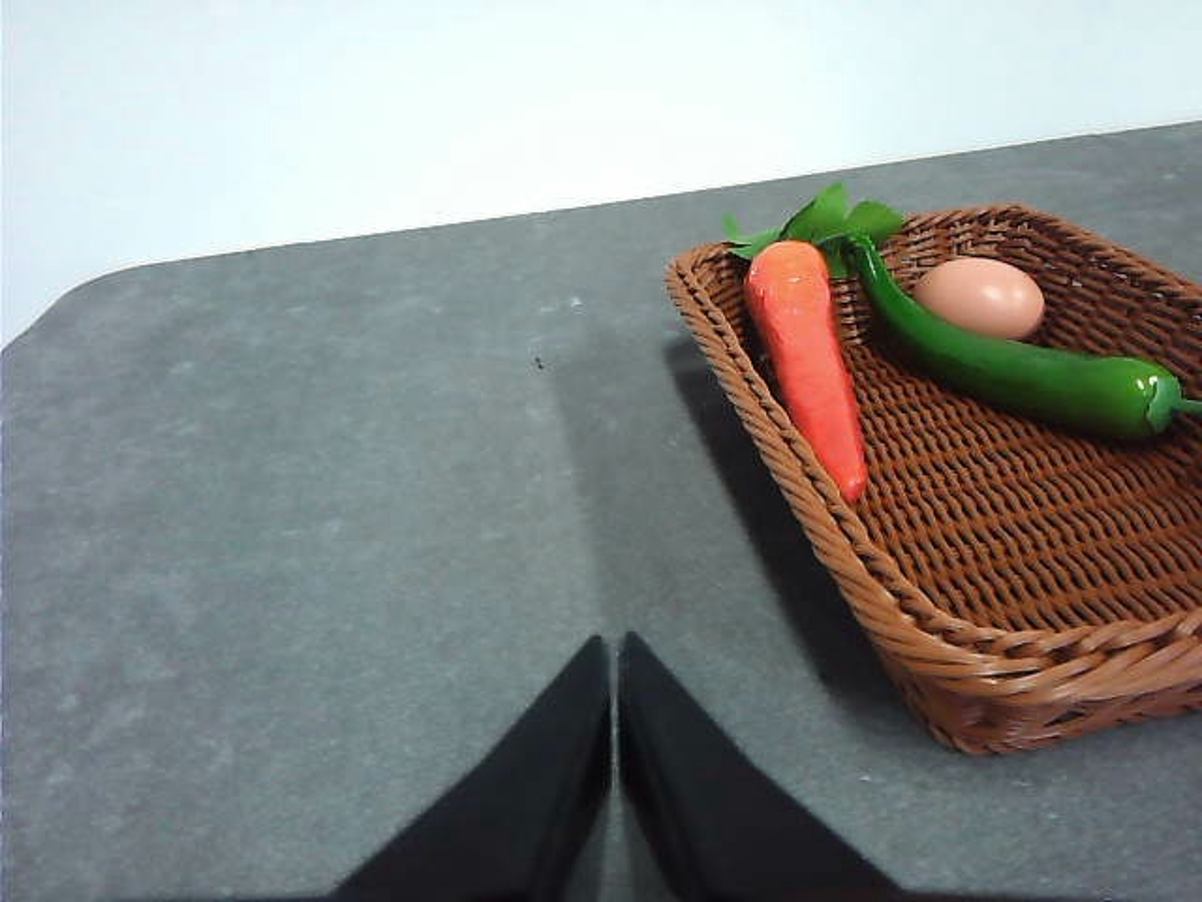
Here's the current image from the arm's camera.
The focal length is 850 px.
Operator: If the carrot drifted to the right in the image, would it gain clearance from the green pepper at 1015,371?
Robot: no
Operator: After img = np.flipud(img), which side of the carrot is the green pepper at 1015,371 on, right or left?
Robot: right
